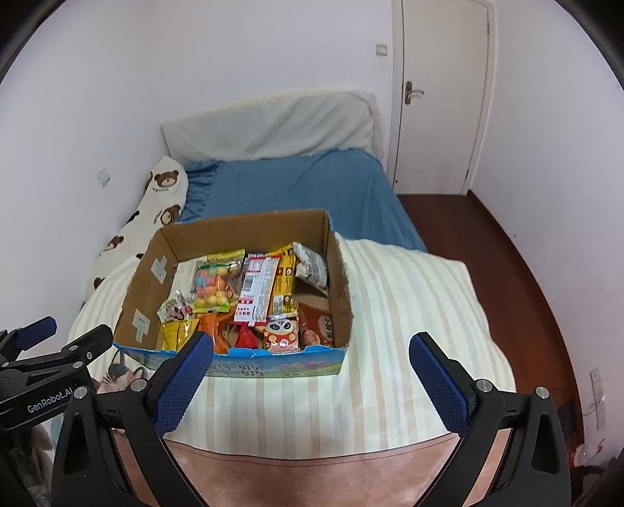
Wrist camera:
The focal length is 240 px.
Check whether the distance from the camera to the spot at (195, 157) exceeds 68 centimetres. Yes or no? Yes
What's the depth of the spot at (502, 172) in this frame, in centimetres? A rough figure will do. 120 centimetres
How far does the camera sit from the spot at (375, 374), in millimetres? 346 millimetres
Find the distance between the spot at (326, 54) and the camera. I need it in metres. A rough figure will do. 1.06 metres
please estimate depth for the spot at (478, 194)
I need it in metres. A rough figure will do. 1.57 metres
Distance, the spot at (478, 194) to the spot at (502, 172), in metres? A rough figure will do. 0.38 metres
